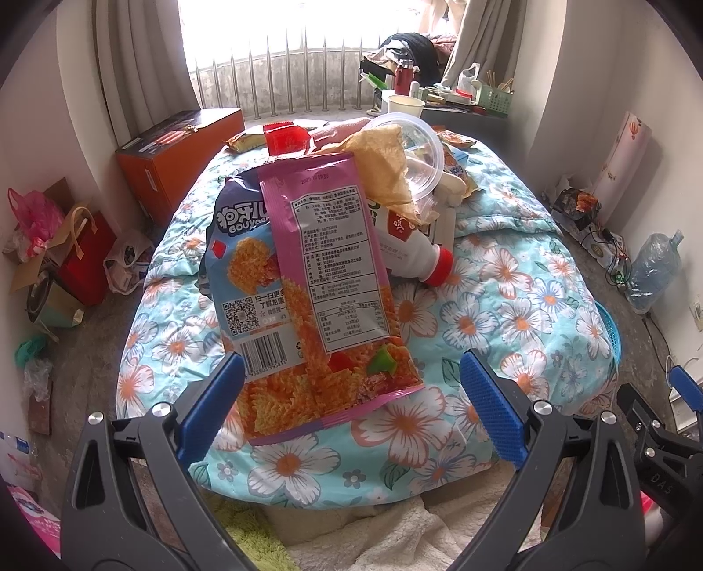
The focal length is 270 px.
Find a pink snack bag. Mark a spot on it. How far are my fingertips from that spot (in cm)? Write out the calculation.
Where the fingertips would meet: at (353, 349), depth ≈ 13.1 cm
Pink snack bag: at (338, 296), depth ≈ 20.7 cm
Forward = object depth - fingertip depth = 20.7 - 13.1 = 7.6 cm
Right of the fingertips ≈ -1.2 cm
Down from the fingertips ≈ -2.2 cm
Straight-line distance = √(forward² + right² + down²) = √(7.6² + (-1.2)² + (-2.2)²) = 8.0 cm
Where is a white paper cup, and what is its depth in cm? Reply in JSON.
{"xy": [399, 103], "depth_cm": 42.5}
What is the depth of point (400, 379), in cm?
19.4
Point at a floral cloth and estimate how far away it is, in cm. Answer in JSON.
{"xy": [516, 300], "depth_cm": 26.5}
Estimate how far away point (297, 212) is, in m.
0.194
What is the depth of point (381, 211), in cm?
24.1
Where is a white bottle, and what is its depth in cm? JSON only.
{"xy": [408, 252], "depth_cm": 24.0}
